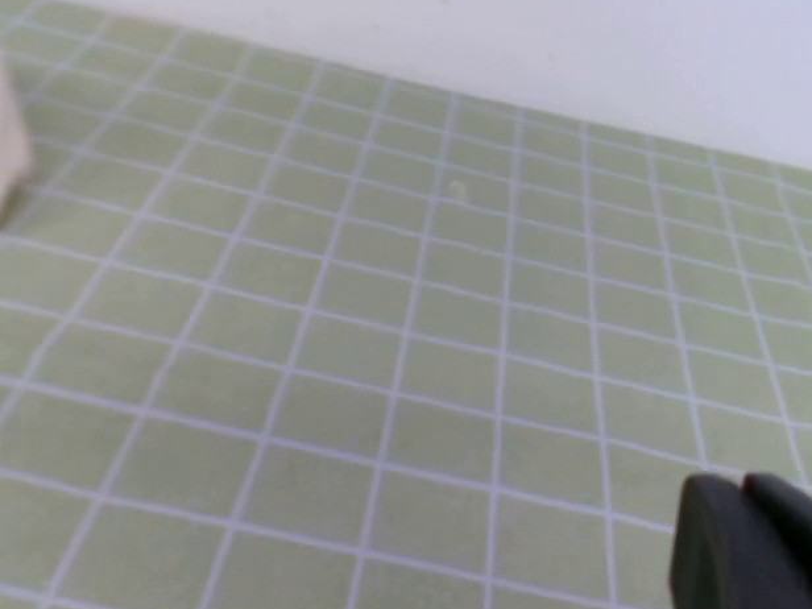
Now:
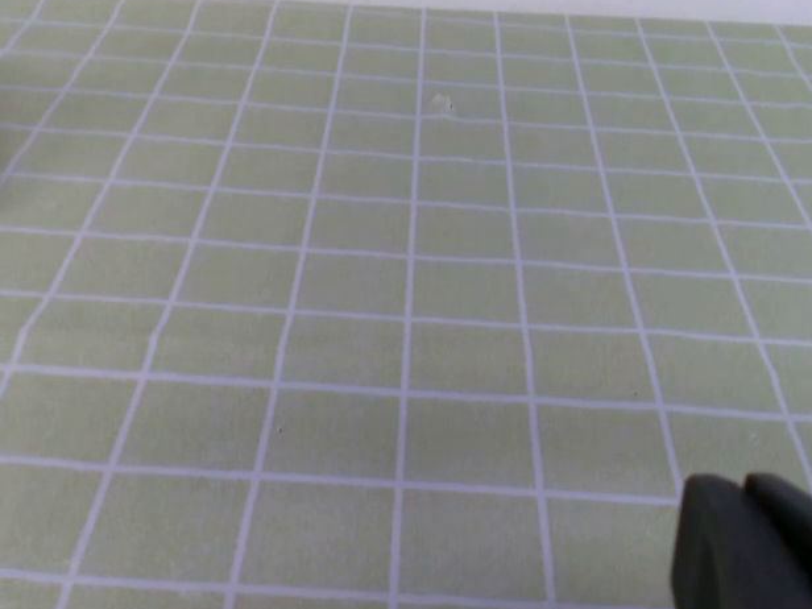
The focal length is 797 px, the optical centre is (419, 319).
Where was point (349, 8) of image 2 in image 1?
[387, 80]
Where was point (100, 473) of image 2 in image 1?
[91, 498]
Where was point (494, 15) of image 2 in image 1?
[520, 109]
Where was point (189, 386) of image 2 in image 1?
[184, 427]
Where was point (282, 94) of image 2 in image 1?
[313, 154]
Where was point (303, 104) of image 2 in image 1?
[330, 168]
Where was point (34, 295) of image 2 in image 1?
[56, 315]
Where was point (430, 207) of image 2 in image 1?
[431, 289]
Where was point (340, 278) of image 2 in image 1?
[338, 344]
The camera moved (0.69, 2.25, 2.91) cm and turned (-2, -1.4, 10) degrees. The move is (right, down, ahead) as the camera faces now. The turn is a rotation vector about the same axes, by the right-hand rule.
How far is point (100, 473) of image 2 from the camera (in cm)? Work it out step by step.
Match in image 1: (91, 498)
Lens distortion: small
With the camera's turn undone = (91, 498) rotated by (2, 1.4, -10) degrees = (149, 519)
Shift in x = 149 - 100 = 49 px
Pixels from centre = 149 - 419 = -270 px
Depth = (focal length * move right - pixels from centre * move ahead) / shift = (797 * 0.69 - (-270) * 2.91) / 49 = (549.93 - (-785.7)) / 49 = 1335.63 / 49 = 27.3 cm
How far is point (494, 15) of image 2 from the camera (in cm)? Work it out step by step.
Match in image 1: (520, 109)
Lens distortion: small
With the camera's turn undone = (520, 109) rotated by (2, 1.4, -10) degrees = (500, 62)
Shift in y = 62 - 15 = 47 px
Pixels from centre = 62 - 319 = -257 px
Depth = (focal length * move down - pixels from centre * move ahead) / shift = (797 * 2.25 - (-257) * 2.91) / 47 = (1793.25 - (-747.87)) / 47 = 2541.12 / 47 = 54.1 cm
